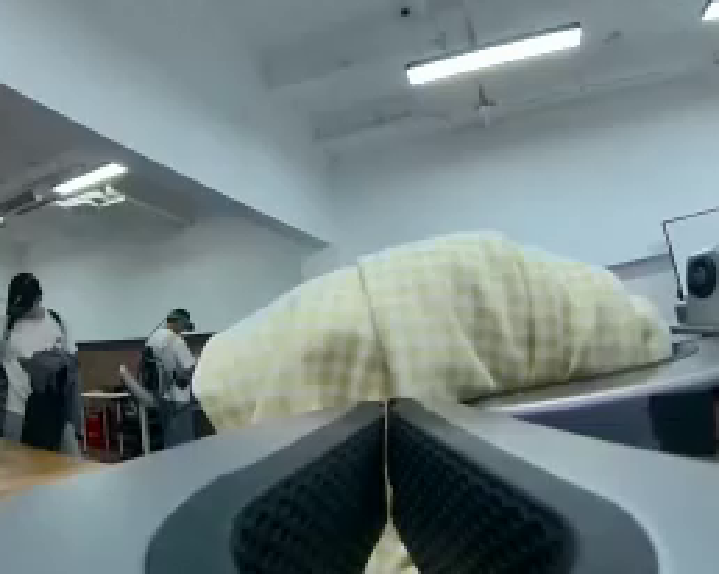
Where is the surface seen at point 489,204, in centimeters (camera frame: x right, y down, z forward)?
(111.2, -68.8, 344.0)

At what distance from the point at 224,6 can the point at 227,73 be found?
453mm

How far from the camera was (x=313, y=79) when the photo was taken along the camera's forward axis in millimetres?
2782

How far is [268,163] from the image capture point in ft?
9.356

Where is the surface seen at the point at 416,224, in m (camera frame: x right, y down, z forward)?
(0.499, -0.543, 3.618)

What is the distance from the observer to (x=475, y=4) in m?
2.374

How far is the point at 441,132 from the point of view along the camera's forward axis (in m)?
3.573

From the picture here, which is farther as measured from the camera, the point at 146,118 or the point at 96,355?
the point at 96,355

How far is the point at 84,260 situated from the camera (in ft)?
15.417

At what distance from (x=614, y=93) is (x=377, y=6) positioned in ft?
7.556

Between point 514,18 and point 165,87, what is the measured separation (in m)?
2.304

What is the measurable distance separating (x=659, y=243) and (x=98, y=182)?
190.46 inches

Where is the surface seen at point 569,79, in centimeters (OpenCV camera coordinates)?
(173.7, -166.4, 291.7)

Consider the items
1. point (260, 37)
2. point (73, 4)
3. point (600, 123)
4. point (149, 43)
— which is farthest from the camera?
point (600, 123)

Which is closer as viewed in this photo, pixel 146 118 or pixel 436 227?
pixel 146 118

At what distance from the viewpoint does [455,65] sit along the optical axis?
222.7cm

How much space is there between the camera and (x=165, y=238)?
14.496ft

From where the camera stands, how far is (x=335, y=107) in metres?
3.350

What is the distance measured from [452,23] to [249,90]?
1510 mm

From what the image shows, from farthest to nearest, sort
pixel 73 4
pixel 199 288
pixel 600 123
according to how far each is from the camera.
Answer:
pixel 199 288
pixel 600 123
pixel 73 4

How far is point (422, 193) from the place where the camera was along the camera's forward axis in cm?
361.1

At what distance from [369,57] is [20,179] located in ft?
13.458

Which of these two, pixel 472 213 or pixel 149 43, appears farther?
pixel 472 213
